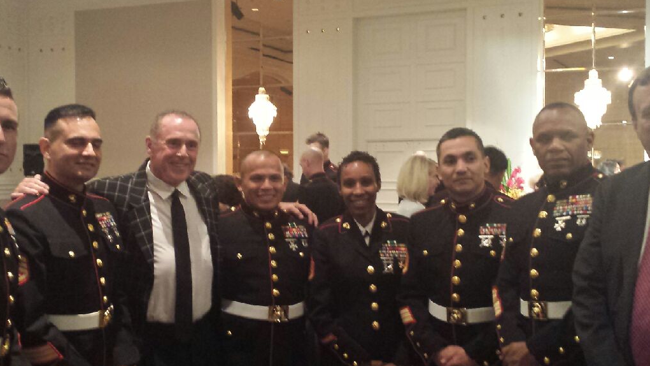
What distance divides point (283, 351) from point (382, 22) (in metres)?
7.42

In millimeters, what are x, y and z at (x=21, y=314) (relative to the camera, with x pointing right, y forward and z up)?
(-873, 2148, -378)

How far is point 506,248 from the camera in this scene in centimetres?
275

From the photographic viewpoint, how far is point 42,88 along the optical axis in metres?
11.6

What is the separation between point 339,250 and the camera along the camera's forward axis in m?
3.10

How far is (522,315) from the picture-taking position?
2.67 m

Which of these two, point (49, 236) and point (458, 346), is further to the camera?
point (458, 346)

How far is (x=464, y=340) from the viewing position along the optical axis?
9.47ft

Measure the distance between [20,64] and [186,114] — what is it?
948 cm

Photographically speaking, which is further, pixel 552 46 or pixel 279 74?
pixel 279 74

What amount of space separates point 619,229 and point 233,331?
1.51 meters

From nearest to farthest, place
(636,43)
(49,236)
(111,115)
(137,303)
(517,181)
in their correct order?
(49,236) < (137,303) < (517,181) < (636,43) < (111,115)

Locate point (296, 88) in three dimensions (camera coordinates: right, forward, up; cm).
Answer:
(-38, 1015, 125)

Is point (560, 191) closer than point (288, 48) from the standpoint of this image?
Yes

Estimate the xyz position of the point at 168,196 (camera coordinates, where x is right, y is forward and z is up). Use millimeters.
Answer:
(-622, 3000, -54)

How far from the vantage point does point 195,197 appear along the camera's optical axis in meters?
3.11

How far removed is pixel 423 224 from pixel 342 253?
1.14 ft

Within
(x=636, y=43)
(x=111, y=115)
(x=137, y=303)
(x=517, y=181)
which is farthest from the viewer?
(x=111, y=115)

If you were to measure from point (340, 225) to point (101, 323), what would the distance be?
3.65 ft

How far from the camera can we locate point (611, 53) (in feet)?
31.8

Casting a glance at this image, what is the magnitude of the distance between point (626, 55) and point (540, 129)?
7.57m

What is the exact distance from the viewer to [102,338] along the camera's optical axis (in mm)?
2437

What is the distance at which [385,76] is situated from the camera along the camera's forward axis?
984 centimetres
